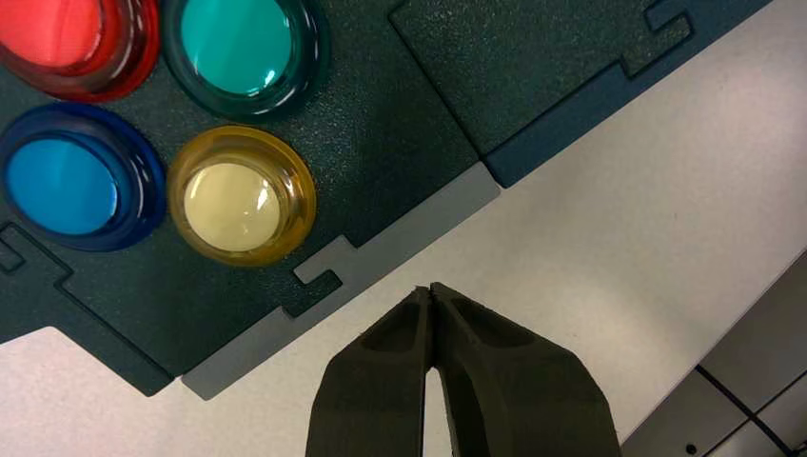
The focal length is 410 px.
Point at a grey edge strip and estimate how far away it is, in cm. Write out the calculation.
Position in the image: (363, 264)
Edge pixels: (184, 381), (486, 168)
Size in pixels = √((486 - 184)² + (381 - 168)²) = 370 px
Real size ≈ 9.7 cm
Distance from the camera = focal length · real size / size in pixels = 410 · 9.7 / 370 = 10.7 cm
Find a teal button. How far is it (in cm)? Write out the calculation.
Position in the image: (236, 32)
Edge pixels: (184, 47), (291, 47)
Size in pixels = 291 - 184 = 107 px
Real size ≈ 2.0 cm
Distance from the camera = focal length · real size / size in pixels = 410 · 2.0 / 107 = 7.7 cm
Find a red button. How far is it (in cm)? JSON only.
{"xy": [79, 47], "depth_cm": 7.6}
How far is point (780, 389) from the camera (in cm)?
35.7
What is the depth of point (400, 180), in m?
0.097
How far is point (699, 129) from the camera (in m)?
0.189
